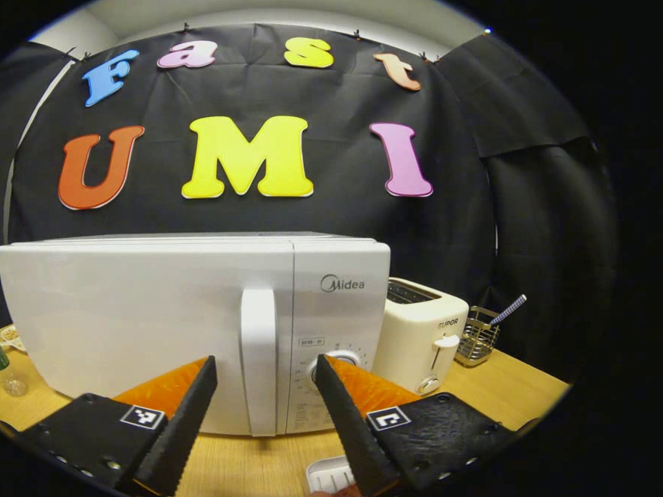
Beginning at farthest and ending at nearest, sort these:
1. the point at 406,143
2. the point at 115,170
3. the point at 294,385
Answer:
the point at 406,143 > the point at 115,170 > the point at 294,385

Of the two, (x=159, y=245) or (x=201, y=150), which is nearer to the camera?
(x=159, y=245)

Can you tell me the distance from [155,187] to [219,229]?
22.6cm

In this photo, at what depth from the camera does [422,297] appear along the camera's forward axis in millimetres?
304

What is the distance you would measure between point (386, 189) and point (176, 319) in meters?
0.63

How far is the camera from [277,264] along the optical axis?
0.496 ft

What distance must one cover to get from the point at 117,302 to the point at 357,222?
57.5cm

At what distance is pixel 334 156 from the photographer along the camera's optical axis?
2.088 ft

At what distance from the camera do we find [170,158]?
49.1cm

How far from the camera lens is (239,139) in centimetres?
55.9

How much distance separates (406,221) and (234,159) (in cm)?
51.1

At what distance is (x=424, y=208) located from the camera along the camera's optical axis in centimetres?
67.4

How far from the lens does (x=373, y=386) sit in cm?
11.5

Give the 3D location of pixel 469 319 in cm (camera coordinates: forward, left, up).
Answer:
(35.7, -25.3, -13.4)

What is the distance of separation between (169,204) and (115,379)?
518mm

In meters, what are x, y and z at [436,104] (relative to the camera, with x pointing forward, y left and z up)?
(0.710, -0.457, 0.621)

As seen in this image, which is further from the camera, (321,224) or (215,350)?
(321,224)

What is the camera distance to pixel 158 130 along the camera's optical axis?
1.539 ft

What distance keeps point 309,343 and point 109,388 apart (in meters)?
0.20

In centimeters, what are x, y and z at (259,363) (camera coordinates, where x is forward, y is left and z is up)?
(13.0, 4.2, -8.3)

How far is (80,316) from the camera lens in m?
0.10

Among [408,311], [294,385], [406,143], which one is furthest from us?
[406,143]

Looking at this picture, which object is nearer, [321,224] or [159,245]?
[159,245]
